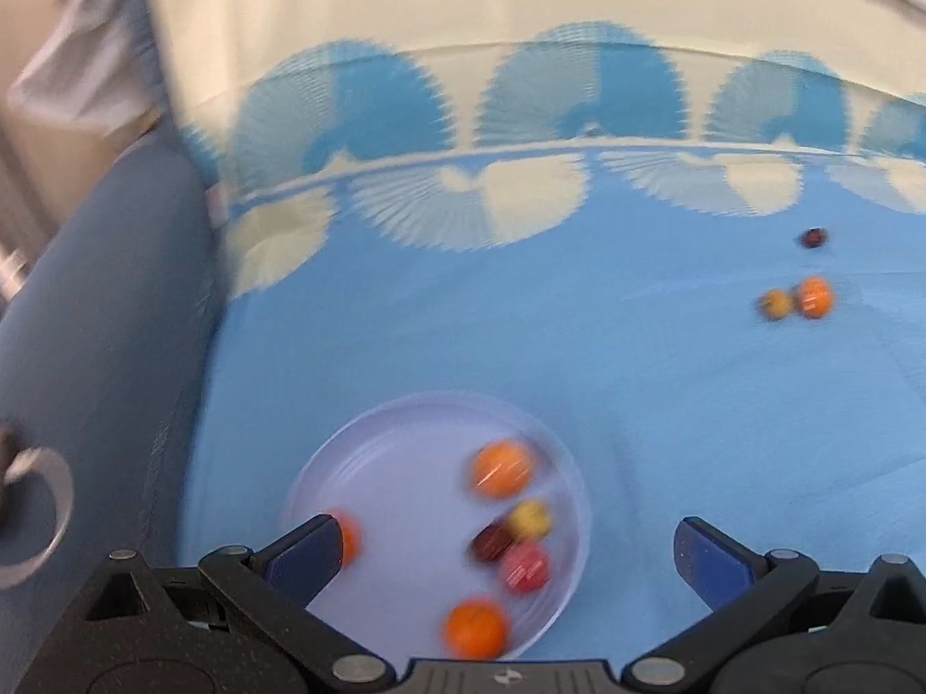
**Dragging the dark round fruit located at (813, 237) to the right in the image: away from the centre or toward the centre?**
Away from the centre

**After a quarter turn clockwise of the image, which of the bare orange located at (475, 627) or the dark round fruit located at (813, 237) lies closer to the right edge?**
The dark round fruit

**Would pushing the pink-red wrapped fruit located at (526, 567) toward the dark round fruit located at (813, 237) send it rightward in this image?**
Yes

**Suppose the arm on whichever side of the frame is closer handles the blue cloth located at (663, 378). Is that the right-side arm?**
Yes

